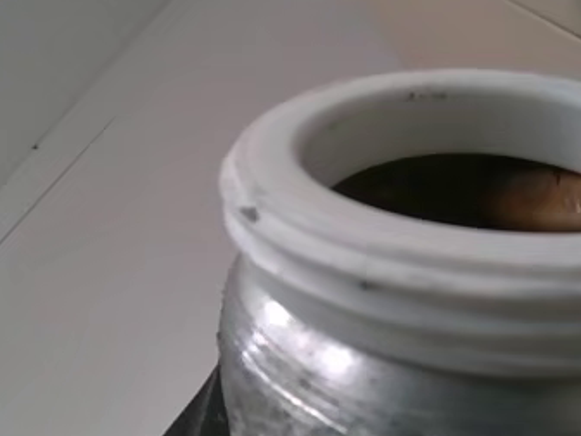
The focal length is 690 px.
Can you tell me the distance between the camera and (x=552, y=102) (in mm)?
64

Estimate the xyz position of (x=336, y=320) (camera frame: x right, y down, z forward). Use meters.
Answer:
(0.004, 0.008, 0.053)

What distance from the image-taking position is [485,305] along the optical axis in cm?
5.0

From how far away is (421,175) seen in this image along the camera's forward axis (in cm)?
6.9

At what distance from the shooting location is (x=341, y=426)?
5.2 centimetres

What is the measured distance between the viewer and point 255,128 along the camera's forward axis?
0.063m

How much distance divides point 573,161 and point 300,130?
2.7 cm

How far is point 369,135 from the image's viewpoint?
0.218 feet

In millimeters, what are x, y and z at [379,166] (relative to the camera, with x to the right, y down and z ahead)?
(9, -5, 68)

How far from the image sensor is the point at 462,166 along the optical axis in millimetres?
69

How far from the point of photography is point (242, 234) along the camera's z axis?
0.057 m

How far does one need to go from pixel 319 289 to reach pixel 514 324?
15 mm

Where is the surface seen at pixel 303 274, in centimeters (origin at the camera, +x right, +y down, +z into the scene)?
(0.1, 0.4, 5.4)

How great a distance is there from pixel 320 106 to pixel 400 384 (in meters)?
0.028

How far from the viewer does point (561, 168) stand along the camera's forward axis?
0.219 ft
